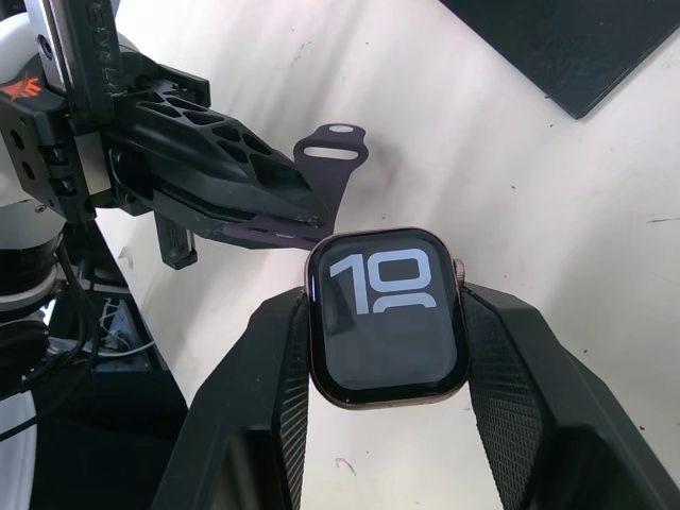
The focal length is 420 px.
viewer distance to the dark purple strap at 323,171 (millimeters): 170
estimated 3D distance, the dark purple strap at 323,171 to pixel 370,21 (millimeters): 102
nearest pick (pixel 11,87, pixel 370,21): pixel 11,87
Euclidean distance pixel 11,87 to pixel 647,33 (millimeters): 197
